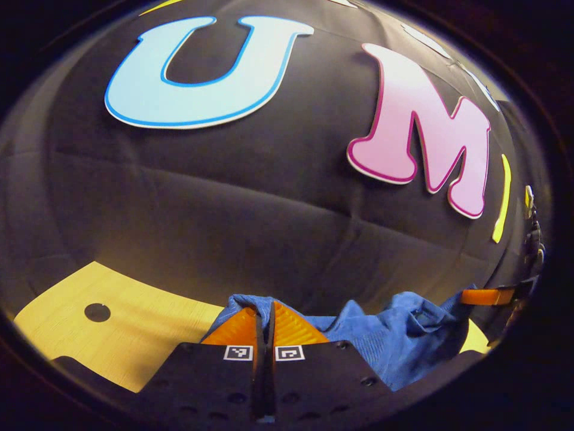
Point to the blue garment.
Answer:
[390, 335]

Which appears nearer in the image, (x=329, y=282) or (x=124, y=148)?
(x=124, y=148)

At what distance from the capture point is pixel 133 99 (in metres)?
0.139

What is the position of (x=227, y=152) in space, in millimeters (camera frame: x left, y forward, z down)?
(64, 194, -80)

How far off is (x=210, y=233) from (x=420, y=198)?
30.9cm

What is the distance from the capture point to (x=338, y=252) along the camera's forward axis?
26.5 centimetres

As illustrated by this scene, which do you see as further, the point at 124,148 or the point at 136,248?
the point at 136,248

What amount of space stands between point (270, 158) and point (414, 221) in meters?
0.238

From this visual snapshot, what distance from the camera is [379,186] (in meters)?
0.228

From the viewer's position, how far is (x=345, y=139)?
0.643ft

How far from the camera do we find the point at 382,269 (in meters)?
0.286

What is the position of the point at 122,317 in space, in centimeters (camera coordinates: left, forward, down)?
(27.2, 18.6, 19.9)

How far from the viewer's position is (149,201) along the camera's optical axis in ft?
0.686

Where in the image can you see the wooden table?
(121, 335)

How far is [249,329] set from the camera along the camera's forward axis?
0.088 meters

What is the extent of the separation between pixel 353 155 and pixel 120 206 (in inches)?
13.32

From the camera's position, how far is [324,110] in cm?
18.2

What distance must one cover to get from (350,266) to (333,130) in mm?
218
